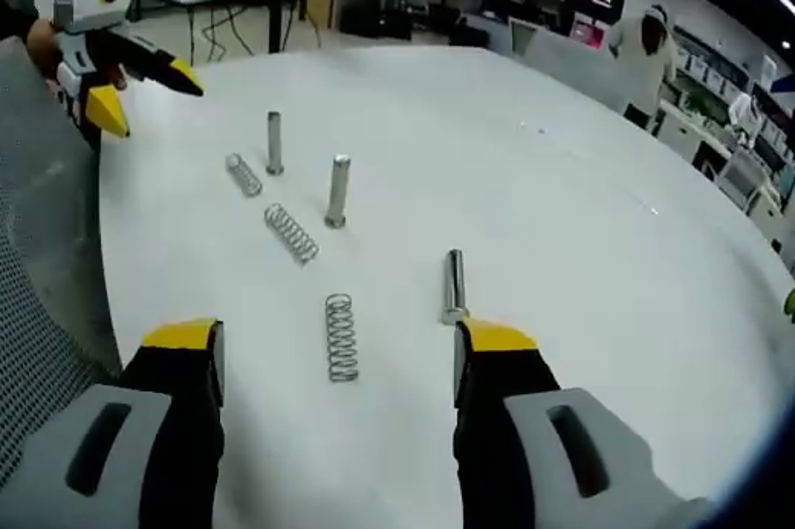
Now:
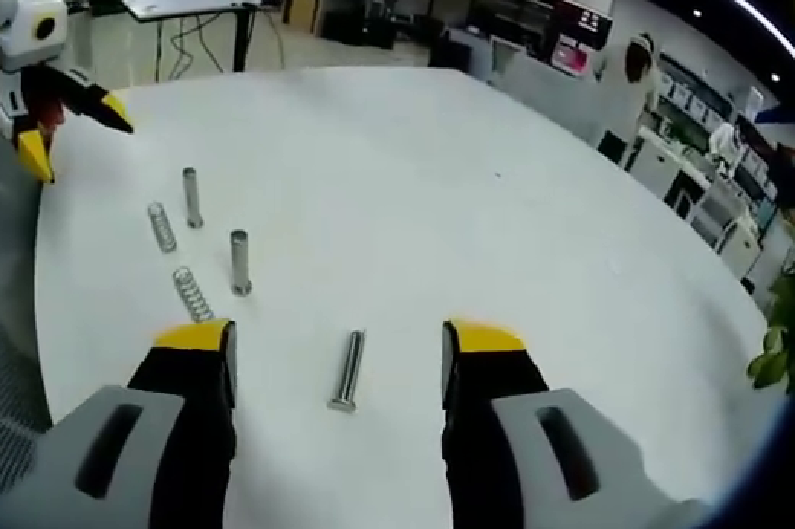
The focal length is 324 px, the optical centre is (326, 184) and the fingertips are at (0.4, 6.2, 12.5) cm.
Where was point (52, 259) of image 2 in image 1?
[121, 216]
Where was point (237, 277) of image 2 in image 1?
[332, 210]
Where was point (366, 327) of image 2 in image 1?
[459, 249]
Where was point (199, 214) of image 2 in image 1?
[280, 161]
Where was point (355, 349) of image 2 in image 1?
[455, 265]
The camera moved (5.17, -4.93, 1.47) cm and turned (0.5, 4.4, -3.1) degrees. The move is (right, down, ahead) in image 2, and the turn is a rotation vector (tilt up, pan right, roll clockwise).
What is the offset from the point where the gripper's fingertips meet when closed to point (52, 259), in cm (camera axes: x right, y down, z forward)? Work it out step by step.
In image 1: (121, 216)
Lens distortion: too large to triangulate
Depth by eye ≈ 21.0 cm
Right of the camera ≈ -24.9 cm
Down from the camera ≈ 6.8 cm
Offset = (right, down, depth) − fingertips = (-24.9, 6.8, 21.0) − (0.4, 6.2, 12.5) = (-25.3, 0.6, 8.5) cm
If I closed now, would that point be between the fingertips? no
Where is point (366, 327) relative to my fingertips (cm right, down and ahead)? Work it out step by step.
In image 1: (459, 249)
Lens distortion: too large to triangulate
Depth by eye ≈ 22.5 cm
Right of the camera ≈ 2.9 cm
Down from the camera ≈ 10.7 cm
Offset = (right, down, depth) − fingertips = (2.9, 10.7, 22.5) − (0.4, 6.2, 12.5) = (2.5, 4.5, 10.0) cm
If I closed now, would that point be between the fingertips? no
